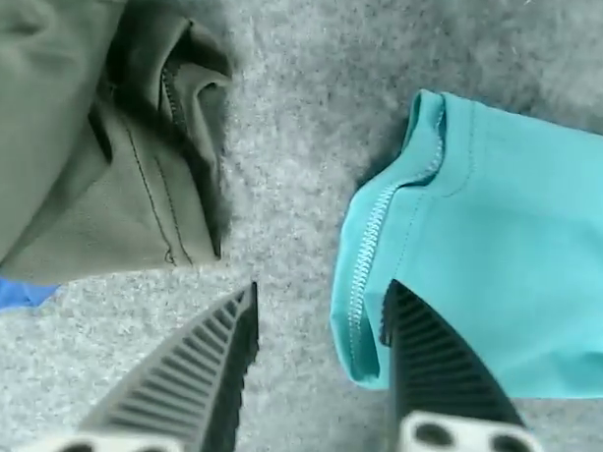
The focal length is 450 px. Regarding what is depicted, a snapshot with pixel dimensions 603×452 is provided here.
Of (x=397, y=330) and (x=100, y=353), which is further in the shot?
(x=100, y=353)

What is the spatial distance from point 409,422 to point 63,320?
0.557 ft

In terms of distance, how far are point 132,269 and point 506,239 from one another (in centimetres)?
15.9

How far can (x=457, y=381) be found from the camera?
91mm

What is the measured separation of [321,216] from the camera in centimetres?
18.9

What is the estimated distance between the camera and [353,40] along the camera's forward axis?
0.166m

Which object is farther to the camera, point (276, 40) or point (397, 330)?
point (276, 40)

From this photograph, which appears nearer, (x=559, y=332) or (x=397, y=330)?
(x=397, y=330)

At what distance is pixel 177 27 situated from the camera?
0.497 ft

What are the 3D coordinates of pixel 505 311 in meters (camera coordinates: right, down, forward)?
(0.096, 0.040, 0.214)

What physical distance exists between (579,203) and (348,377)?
5.11 inches

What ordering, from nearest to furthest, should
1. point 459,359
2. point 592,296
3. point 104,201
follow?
1. point 459,359
2. point 104,201
3. point 592,296

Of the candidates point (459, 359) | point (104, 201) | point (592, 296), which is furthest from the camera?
point (592, 296)

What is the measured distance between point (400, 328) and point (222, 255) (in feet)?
0.343

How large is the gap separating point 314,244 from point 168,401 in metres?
0.116

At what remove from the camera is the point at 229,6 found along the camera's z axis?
0.158 meters

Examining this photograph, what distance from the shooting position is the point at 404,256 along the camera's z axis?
0.641 ft

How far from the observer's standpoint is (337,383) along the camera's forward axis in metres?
0.224

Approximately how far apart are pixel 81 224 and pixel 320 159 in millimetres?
92

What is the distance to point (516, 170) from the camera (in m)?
0.185

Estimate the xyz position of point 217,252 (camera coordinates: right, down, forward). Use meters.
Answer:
(-0.035, 0.011, 0.188)

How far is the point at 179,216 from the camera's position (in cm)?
16.2

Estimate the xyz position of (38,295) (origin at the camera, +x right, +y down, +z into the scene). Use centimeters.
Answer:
(-10.9, 2.9, 18.5)
